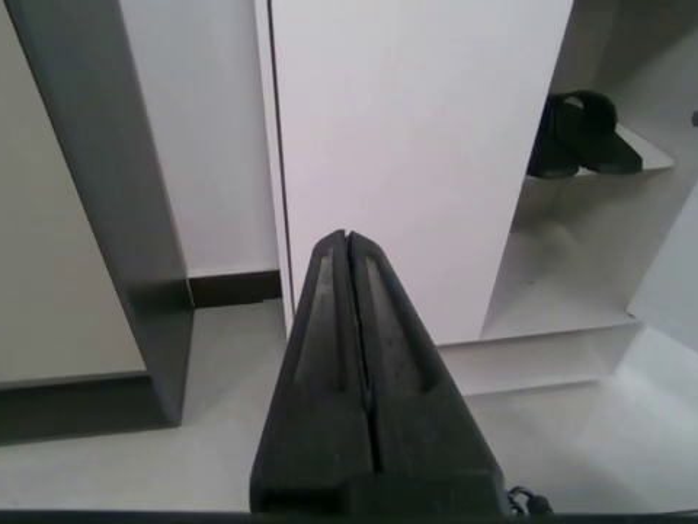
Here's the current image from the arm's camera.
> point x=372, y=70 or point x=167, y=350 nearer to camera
Point x=372, y=70 is the nearer one.
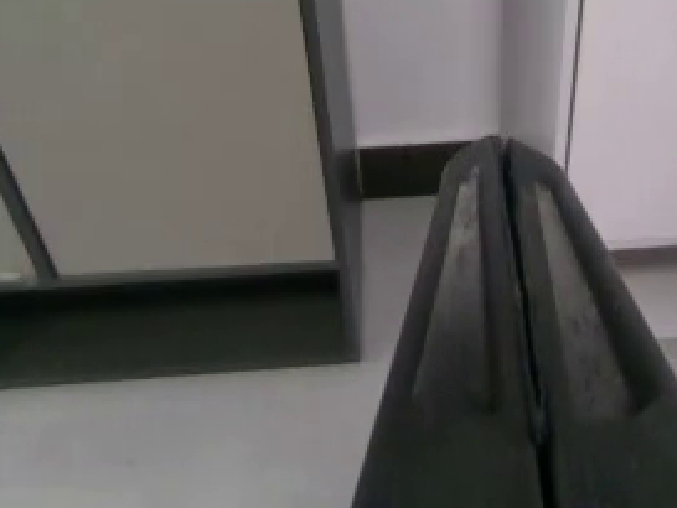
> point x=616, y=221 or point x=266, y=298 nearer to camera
Point x=616, y=221 is the nearer one.
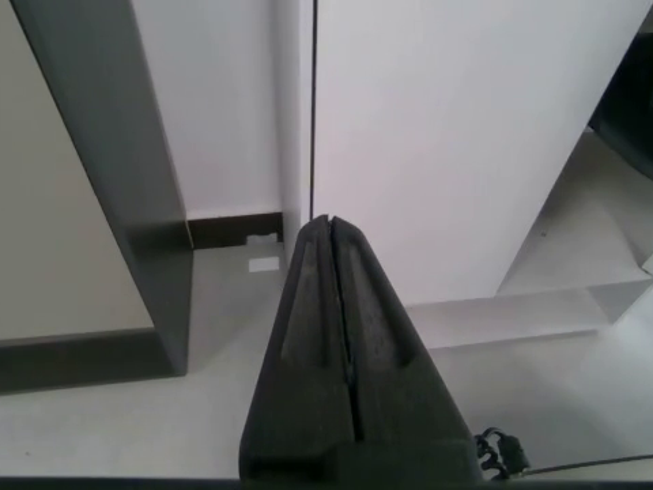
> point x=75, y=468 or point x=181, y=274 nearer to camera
Point x=75, y=468 is the nearer one.
